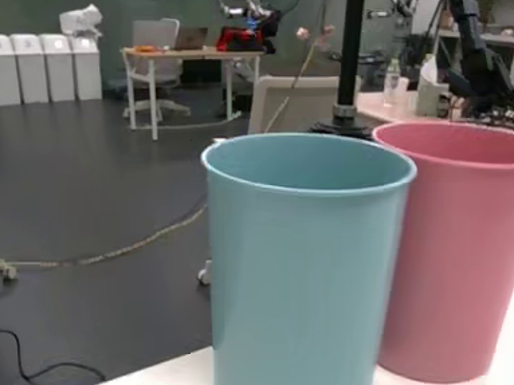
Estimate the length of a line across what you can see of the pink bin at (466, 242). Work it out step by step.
Physical size: about 26.5 cm
Edge pixels: (465, 124), (465, 381)
Size in pixels = 381 - 124 = 257 px
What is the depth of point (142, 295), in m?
2.343
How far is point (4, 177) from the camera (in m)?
3.804
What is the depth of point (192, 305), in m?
2.278
